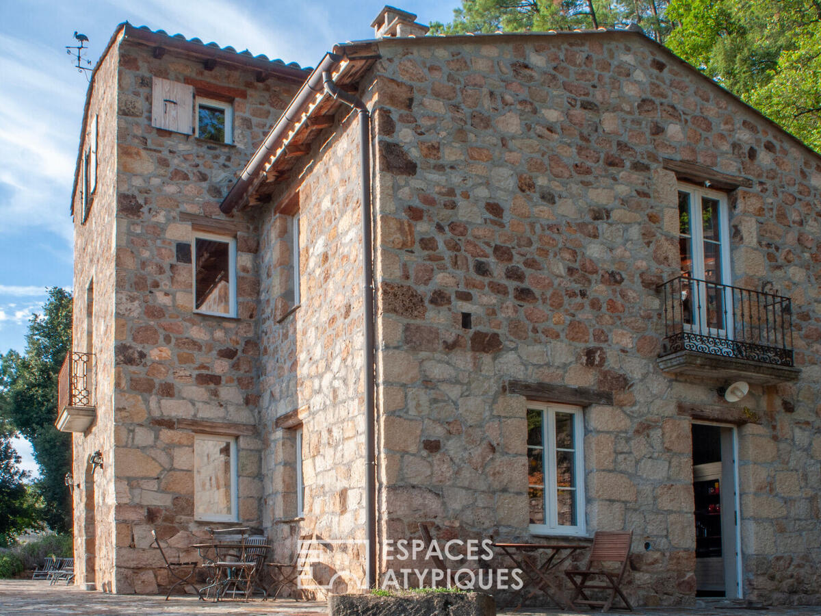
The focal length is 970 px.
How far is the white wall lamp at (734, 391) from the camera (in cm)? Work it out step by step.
Edge pixels: (719, 394), (748, 383)
Actual size ≈ 30.9 cm
Apparent size = √((748 - 719)² + (394 - 383)²) = 31 px
Depth = focal length × actual size / apparent size = 970 × 30.9 / 31 = 966.9 cm
